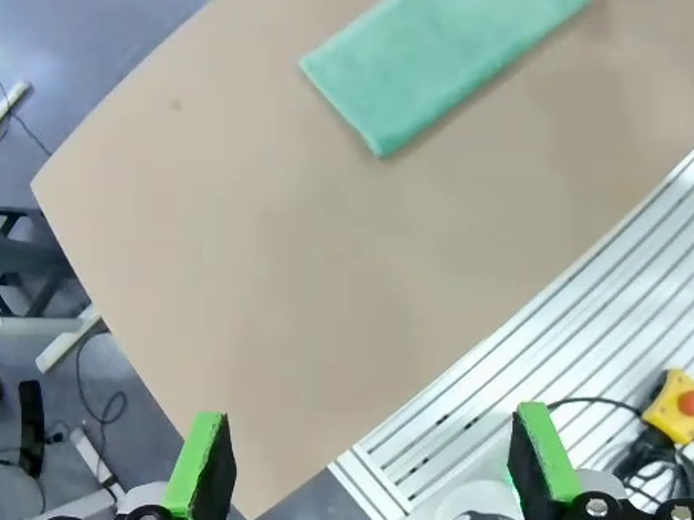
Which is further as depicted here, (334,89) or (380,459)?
(380,459)

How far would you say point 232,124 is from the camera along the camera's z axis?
0.698 metres

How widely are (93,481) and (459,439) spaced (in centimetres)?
143.9

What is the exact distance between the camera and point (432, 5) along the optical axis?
2.169ft

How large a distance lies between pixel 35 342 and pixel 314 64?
1591mm

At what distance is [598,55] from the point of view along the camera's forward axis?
2.006ft

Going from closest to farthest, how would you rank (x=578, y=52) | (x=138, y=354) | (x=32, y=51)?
(x=578, y=52), (x=138, y=354), (x=32, y=51)

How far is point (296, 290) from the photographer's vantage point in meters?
0.655

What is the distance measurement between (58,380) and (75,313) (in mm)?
242

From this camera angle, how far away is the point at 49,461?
167.9 centimetres

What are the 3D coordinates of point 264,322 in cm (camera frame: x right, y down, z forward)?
(-9.9, 7.5, 65.8)

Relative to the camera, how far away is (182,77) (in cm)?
72.4

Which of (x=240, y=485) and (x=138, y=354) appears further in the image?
(x=138, y=354)

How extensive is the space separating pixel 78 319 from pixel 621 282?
156.4 centimetres

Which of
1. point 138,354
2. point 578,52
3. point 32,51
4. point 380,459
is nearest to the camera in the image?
point 578,52

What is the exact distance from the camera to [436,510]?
0.714 meters

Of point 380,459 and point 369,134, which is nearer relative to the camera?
point 369,134

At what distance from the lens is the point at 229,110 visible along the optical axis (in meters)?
0.701

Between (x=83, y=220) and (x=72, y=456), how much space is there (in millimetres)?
1306

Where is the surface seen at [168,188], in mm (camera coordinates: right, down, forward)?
(-237, -96, 707)

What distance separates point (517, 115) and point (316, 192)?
0.259 m

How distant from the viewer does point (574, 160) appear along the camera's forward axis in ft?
1.984

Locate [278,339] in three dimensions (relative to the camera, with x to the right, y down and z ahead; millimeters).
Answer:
(-82, 94, 653)
